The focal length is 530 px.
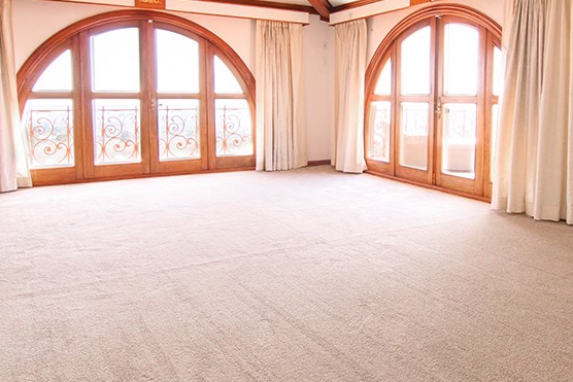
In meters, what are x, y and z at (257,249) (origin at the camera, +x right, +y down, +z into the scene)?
(-0.20, 0.42, 4.01)

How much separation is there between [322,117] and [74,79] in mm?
3437

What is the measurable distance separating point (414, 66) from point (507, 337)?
4.60m

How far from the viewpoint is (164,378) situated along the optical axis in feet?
7.58

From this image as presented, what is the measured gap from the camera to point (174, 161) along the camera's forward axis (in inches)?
294

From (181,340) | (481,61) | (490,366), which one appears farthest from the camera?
(481,61)

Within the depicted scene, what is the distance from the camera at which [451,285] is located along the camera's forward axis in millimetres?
3136

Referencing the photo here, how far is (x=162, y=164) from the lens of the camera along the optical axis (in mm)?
7412

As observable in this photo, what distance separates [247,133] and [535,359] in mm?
6091

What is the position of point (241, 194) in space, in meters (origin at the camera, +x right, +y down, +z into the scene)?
(-0.48, 0.02, 6.11)

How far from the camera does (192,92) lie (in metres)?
7.42

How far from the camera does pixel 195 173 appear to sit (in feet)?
24.9

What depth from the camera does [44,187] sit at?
667 cm

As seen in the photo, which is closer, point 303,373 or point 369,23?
point 303,373

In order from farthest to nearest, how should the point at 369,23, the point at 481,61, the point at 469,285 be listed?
the point at 369,23
the point at 481,61
the point at 469,285

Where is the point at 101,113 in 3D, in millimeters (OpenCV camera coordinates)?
(-2298, -999, 7000)

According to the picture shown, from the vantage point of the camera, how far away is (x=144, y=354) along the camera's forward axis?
2521 mm

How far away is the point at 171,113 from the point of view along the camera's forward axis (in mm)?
7363

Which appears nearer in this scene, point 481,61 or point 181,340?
point 181,340

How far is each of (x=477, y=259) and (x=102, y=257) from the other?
8.47 feet

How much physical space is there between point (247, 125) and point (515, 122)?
418 cm

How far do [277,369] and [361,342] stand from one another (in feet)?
1.39

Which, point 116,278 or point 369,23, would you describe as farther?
point 369,23
